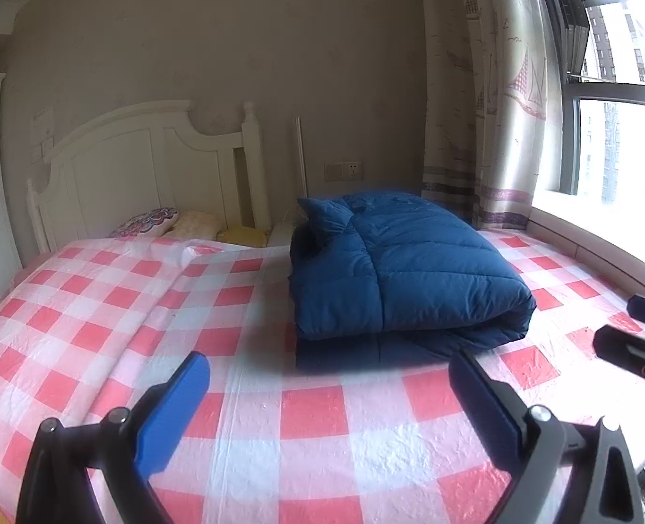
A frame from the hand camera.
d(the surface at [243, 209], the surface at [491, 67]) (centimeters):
110
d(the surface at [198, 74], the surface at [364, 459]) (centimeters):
143
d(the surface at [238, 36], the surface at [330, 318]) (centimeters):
133
